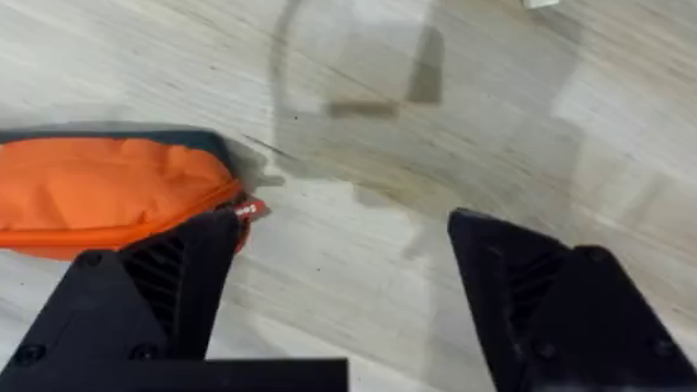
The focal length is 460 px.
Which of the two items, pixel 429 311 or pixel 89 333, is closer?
pixel 89 333

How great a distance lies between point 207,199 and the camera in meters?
0.26

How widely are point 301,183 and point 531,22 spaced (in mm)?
173

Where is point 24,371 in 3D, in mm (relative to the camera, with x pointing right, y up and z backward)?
(-73, -40, -104)

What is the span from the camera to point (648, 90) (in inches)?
10.80

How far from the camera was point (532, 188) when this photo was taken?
30.5 centimetres

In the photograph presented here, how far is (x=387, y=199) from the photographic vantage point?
1.046ft

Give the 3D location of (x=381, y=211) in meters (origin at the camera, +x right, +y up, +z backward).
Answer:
(0.023, -0.011, -0.323)

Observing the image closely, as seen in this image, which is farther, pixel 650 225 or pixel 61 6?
pixel 650 225

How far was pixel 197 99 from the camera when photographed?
30.3 cm

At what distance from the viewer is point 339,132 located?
30.3 cm

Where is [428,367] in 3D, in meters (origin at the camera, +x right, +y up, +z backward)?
(0.064, -0.137, -0.375)

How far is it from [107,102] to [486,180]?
26.0 centimetres

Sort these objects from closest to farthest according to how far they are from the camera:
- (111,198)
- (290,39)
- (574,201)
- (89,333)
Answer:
(89,333) < (111,198) < (290,39) < (574,201)

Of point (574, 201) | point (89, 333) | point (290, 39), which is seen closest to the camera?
point (89, 333)

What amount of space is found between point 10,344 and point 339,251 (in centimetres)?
31.9

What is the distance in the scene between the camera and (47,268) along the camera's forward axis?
1.225 ft

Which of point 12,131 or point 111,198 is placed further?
point 12,131

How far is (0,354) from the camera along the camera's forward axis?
419mm

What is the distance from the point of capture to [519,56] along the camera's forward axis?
10.75 inches

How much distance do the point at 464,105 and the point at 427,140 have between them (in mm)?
31

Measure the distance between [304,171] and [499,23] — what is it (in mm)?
152

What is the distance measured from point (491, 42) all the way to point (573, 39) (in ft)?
0.15
